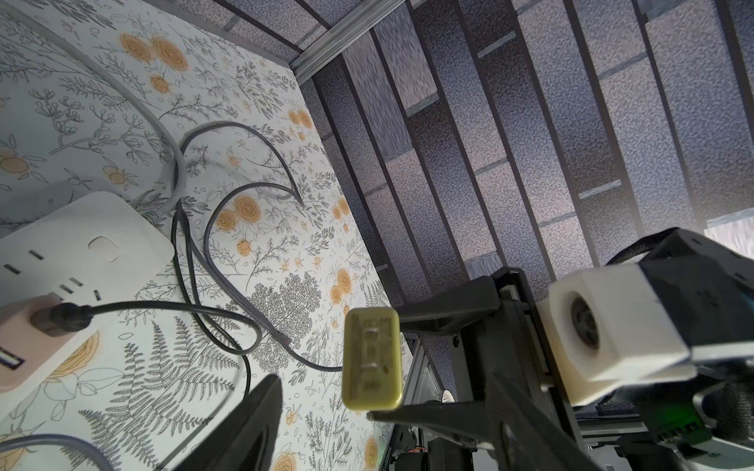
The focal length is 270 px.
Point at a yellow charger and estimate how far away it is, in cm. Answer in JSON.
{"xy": [373, 376], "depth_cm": 11.6}
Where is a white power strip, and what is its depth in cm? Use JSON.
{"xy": [85, 256], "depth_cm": 19.0}
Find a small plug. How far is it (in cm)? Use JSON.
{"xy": [72, 319], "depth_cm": 13.0}
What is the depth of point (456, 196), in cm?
61.3
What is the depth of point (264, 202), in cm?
39.8
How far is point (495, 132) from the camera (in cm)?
55.9
